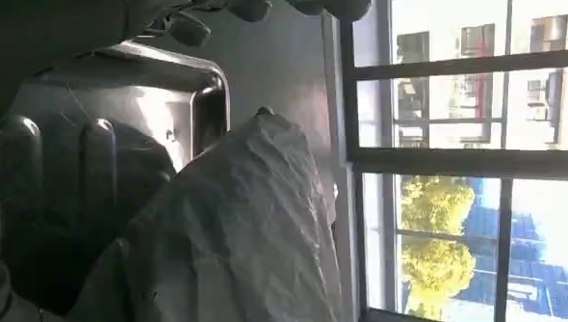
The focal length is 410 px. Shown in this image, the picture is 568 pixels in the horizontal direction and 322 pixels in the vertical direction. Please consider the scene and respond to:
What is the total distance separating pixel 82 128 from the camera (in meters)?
0.170

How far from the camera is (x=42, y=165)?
15.3 cm

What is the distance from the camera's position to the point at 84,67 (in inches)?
6.69

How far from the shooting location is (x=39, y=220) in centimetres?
15.2

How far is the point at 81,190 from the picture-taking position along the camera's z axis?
17.0 cm

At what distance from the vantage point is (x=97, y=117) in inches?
6.97

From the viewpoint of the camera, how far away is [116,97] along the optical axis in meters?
0.186
